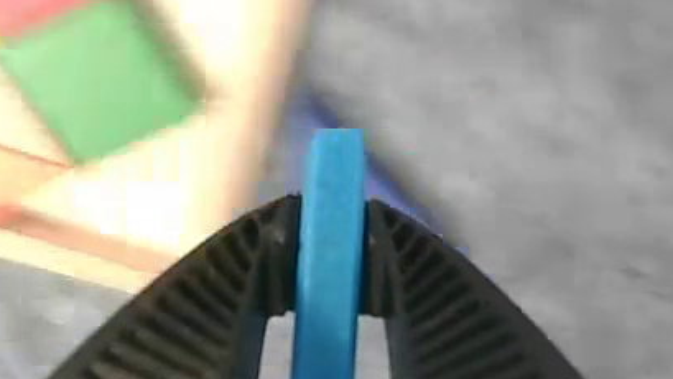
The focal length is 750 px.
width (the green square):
36 mm
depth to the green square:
174 mm
